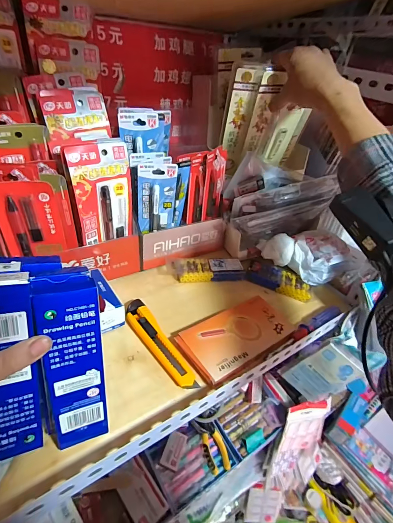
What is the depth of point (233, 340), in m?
0.411
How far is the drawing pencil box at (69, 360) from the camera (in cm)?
26.0
